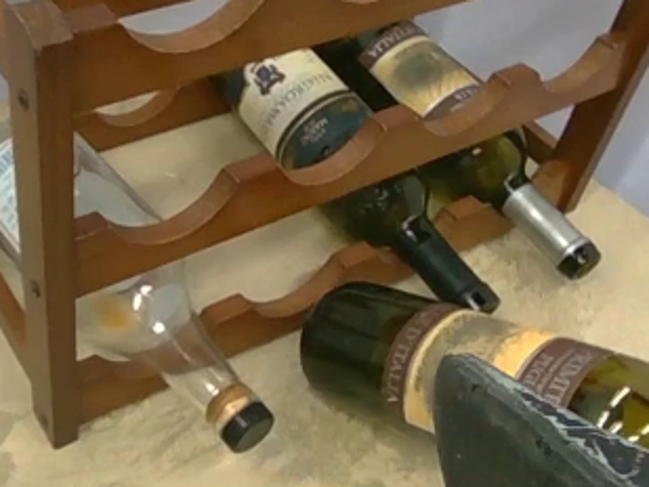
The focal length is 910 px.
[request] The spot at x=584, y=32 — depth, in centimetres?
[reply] Along the camera's viewing axis, the spot at x=584, y=32 is 75.3 centimeters out.
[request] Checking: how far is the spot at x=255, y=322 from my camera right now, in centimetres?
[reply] Relative to the camera, the spot at x=255, y=322 sits at a depth of 54.3 centimeters.
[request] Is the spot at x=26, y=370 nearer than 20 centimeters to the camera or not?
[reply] No.
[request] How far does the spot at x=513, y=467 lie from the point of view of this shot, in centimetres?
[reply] In this image, the depth of the spot at x=513, y=467 is roughly 11.5 centimeters.
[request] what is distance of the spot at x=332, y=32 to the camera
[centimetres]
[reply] The z-distance from the camera to the spot at x=332, y=32 is 40.7 centimeters.
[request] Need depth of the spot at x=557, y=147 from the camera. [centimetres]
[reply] The scene depth at the spot at x=557, y=147 is 68.2 centimeters.
